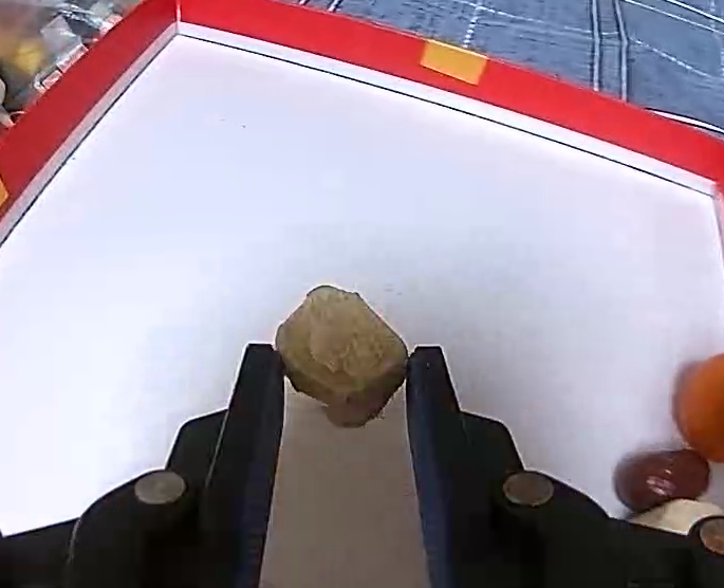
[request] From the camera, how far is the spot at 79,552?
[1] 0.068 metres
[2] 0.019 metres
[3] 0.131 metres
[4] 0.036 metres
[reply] 1
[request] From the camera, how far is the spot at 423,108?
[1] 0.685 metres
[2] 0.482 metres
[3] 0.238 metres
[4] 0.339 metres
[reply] 3
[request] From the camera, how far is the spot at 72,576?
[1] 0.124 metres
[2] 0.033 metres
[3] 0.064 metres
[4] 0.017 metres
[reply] 3
